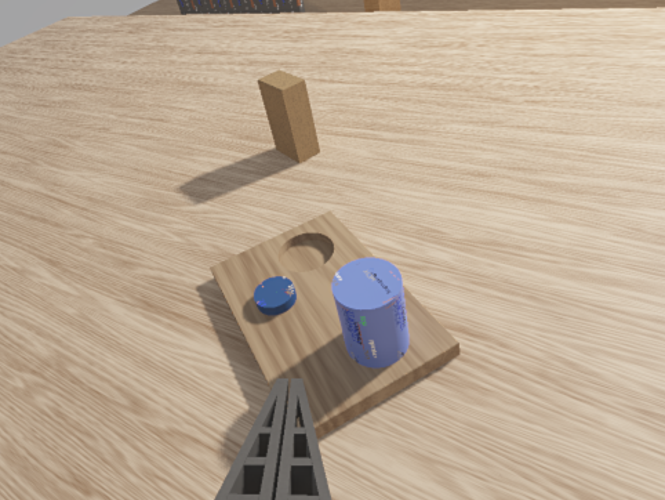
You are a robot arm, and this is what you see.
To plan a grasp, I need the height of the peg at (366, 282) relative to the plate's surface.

About 2 inches

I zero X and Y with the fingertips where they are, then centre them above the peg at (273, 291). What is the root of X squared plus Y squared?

About 7 inches

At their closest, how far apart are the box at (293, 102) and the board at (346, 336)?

About 4 inches

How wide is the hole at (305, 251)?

About 2 inches

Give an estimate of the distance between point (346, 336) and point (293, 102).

About 11 inches

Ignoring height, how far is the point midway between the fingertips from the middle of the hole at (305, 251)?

About 9 inches

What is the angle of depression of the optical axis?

About 42°

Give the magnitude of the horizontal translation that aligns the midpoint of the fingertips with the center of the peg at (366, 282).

About 5 inches

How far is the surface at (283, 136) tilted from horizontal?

About 90°

